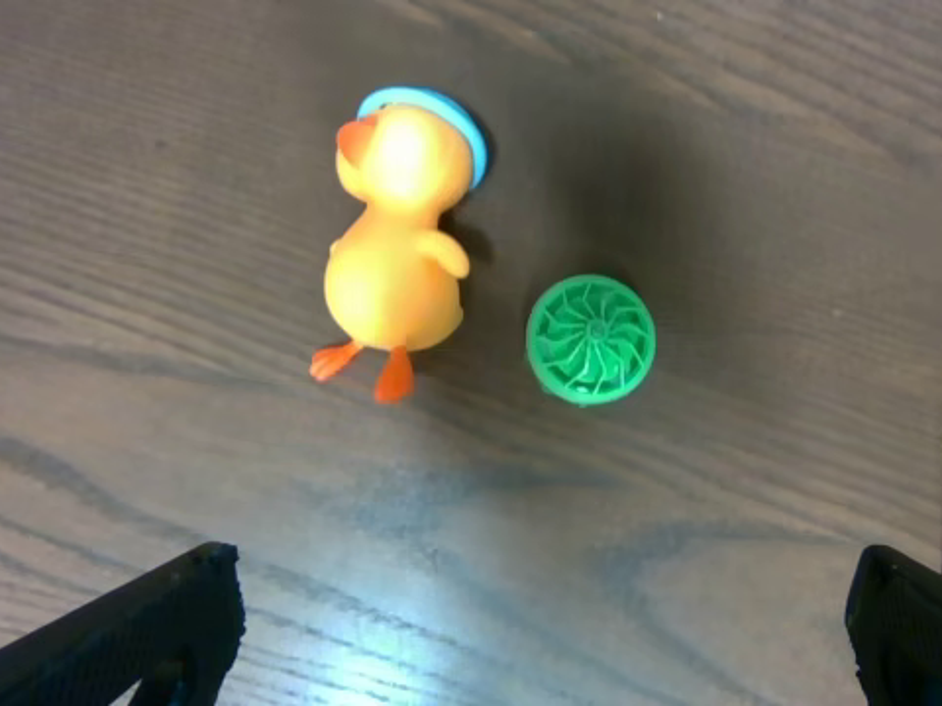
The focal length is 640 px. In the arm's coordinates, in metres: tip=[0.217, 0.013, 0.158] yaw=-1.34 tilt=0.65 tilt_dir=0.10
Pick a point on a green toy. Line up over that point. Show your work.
Green toy: pixel (591, 322)
Where the gripper would land: (493, 513)
Offset right in the image ≈ 0.036 m
Offset up in the image ≈ 0.075 m
Image right, in the arm's axes = (cos(yaw), sin(yaw)) = (cos(-1.34), sin(-1.34)) = (0.229, -0.973)
Image up, in the arm's axes = (-sin(yaw), cos(yaw)) = (0.973, 0.229)
Move = offset right × image right + offset up × image up = 0.036 × (0.229, -0.973) + 0.075 × (0.973, 0.229) = (0.081, -0.018) m
Target = tip + move = (0.217, 0.013) + (0.081, -0.018) = (0.298, -0.005) m
Distance to move = √(0.081² + (-0.018)²) = 0.083 m
Lined up to begin with (within 0.02 m)? 0.083 ≥ 0.02, so no
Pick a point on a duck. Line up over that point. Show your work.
Duck: pixel (411, 150)
Where the gripper would land: (493, 513)
Offset right in the image ≈ -0.035 m
Offset up in the image ≈ 0.134 m
Image right, in the arm's axes = (cos(yaw), sin(yaw)) = (cos(-1.34), sin(-1.34)) = (0.229, -0.973)
Image up, in the arm's axes = (-sin(yaw), cos(yaw)) = (0.973, 0.229)
Move = offset right × image right + offset up × image up = -0.035 × (0.229, -0.973) + 0.134 × (0.973, 0.229) = (0.122, 0.065) m
Target = tip + move = (0.217, 0.013) + (0.122, 0.065) = (0.339, 0.078) m
Distance to move = √(0.122² + 0.065²) = 0.138 m
Lined up to begin with (within 0.02 m)? 0.138 ≥ 0.02, so no
